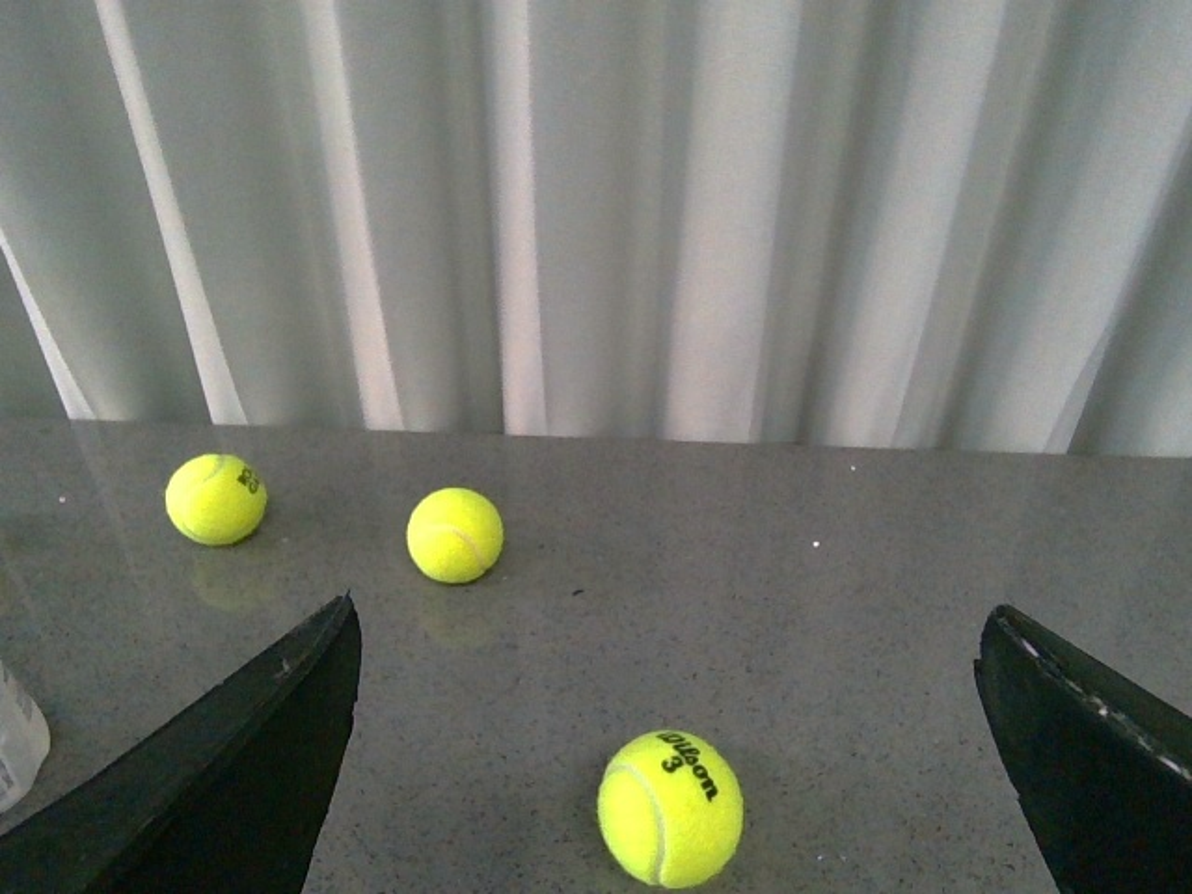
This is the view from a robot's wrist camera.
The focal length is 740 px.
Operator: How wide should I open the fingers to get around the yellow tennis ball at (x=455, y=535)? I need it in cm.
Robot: 6.6 cm
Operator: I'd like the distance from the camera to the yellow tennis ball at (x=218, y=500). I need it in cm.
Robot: 53.9 cm
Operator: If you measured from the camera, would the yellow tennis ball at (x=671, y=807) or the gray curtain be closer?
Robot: the yellow tennis ball
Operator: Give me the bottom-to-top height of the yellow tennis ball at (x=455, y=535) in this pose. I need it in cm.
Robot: 5.8 cm
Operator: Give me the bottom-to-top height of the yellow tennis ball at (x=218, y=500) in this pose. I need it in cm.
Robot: 6.3 cm
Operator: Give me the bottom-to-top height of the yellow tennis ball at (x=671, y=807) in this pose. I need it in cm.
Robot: 6.0 cm
